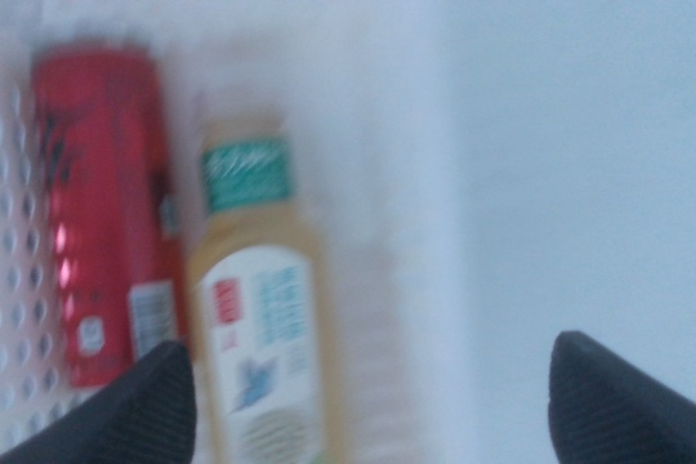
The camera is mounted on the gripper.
**how far do the fingers have to go forward to get to the can @ 106,221**
Roughly 13.1cm

**Which way should I jog the tool to line it up with the yellow juice bottle @ 254,328, left or right?**
Left

**Is the gripper to the left of the can @ 106,221 in the image? Write 1 for yes and 0 for no.**
0

